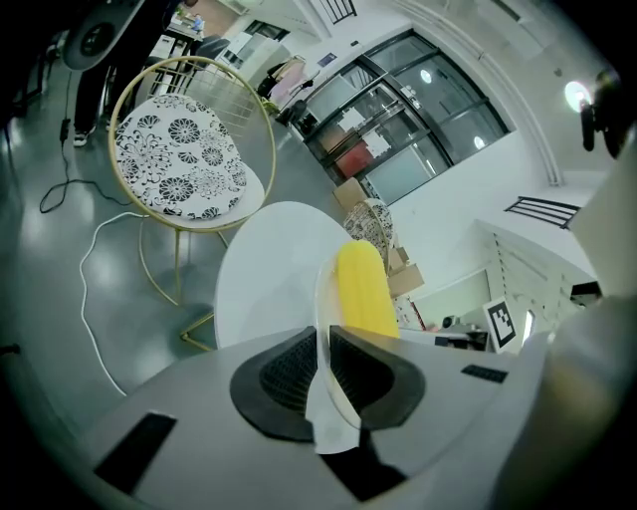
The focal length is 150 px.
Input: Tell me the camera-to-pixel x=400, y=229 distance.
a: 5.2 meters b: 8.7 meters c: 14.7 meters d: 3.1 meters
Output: d
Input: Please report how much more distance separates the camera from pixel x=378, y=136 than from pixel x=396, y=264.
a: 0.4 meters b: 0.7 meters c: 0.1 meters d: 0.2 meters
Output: a
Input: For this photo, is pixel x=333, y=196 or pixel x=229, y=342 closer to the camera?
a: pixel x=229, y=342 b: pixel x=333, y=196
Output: a
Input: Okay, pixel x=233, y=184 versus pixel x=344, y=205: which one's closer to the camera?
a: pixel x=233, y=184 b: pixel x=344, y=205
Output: a
